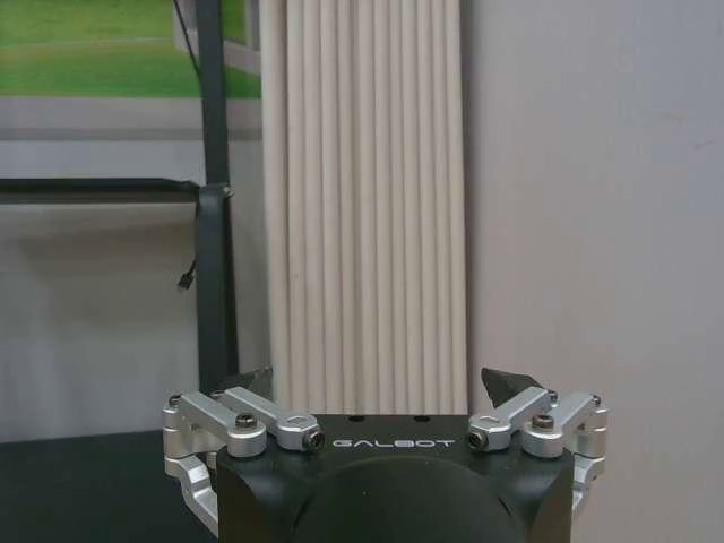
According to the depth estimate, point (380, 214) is 827 millimetres from the camera.
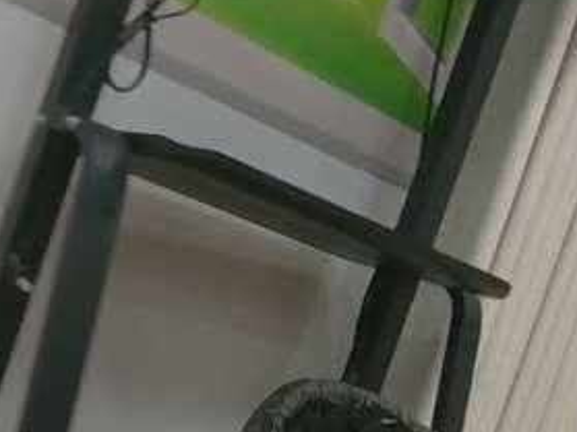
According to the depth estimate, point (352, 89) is 1160 millimetres from the camera.
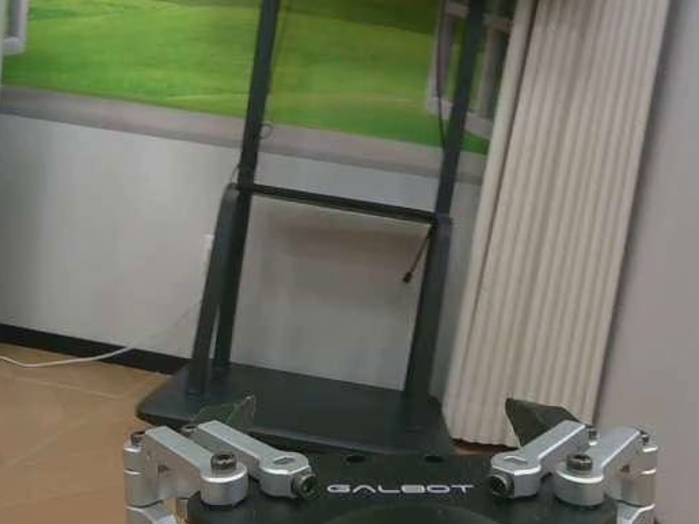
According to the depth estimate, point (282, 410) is 1235 millimetres from the camera.
